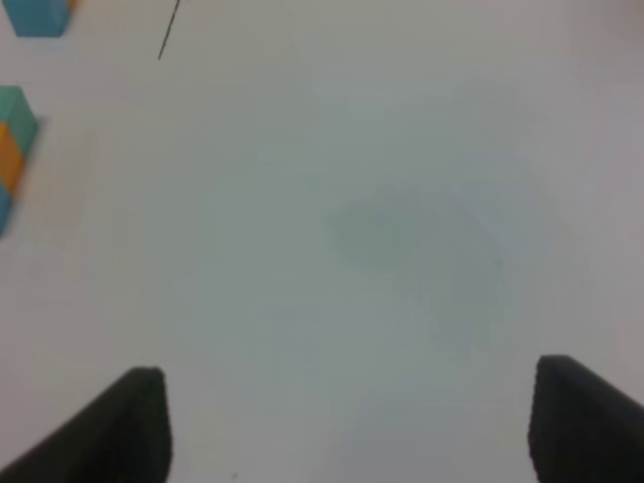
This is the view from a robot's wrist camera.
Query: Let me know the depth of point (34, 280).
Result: 42.4 cm
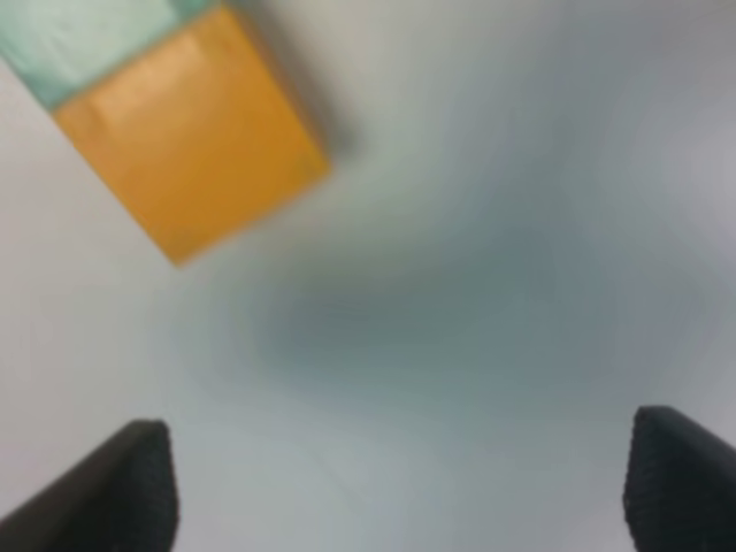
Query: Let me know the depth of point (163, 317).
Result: 19.0 cm
